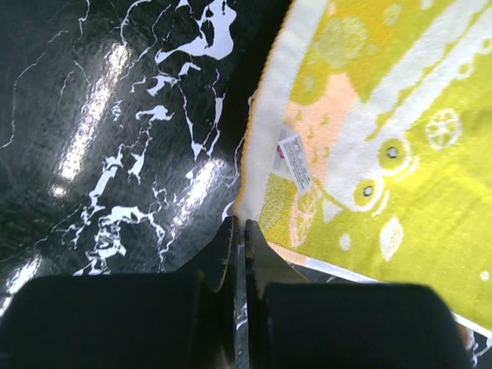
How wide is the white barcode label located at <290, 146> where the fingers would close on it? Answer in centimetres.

That'd be about 1.5 cm.

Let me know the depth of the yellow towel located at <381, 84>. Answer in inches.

Looks like 8.4 in.

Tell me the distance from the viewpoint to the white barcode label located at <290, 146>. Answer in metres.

It's about 0.211 m away.

